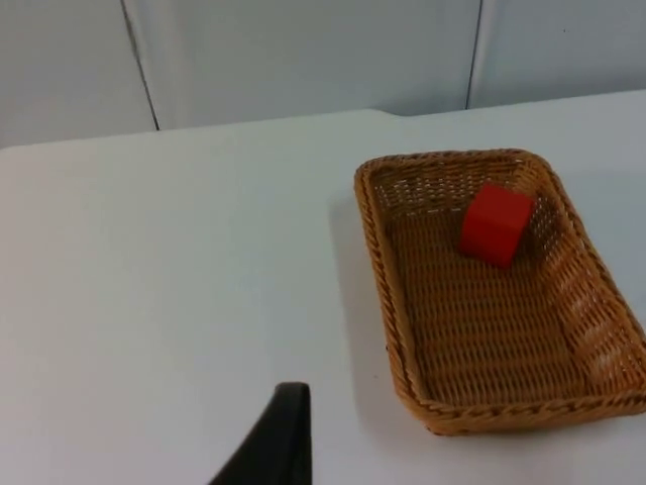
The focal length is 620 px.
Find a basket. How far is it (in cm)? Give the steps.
Location: (375, 254)
Endpoints: (382, 311), (604, 266)
Span in pixels = √((604 - 382)² + (311 - 266)²) = 227 px
Actual span ≈ 18.8 cm
Depth = focal length · actual span / span in pixels = 620 · 18.8 / 227 = 51.3 cm
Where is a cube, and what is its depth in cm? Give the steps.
Location: (495, 223)
Endpoints: (480, 260), (508, 190)
Span in pixels = √((508 - 480)² + (260 - 190)²) = 75 px
Actual span ≈ 6.8 cm
Depth = focal length · actual span / span in pixels = 620 · 6.8 / 75 = 56.2 cm
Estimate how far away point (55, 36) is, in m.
0.660
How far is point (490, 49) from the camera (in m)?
0.759
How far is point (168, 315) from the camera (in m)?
0.554
